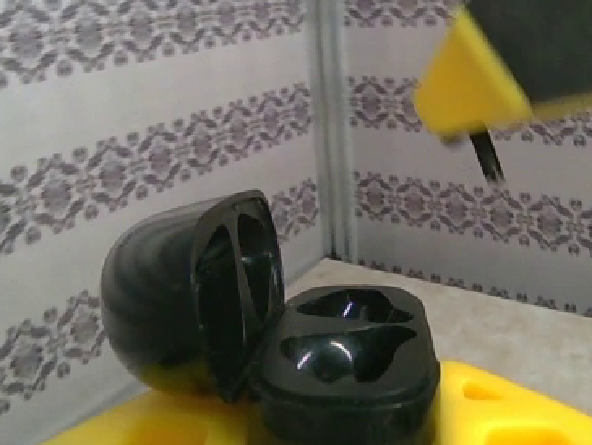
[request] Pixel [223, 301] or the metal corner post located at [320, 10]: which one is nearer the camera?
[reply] pixel [223, 301]
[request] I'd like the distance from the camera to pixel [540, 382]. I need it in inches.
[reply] 23.1 inches.
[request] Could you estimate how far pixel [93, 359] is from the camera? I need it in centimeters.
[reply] About 63.6 centimeters.
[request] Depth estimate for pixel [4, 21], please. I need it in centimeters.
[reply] It's about 51.1 centimeters away.
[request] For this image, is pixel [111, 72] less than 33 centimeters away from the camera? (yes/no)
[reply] no
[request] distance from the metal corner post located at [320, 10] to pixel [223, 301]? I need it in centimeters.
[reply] Roughly 78.1 centimeters.
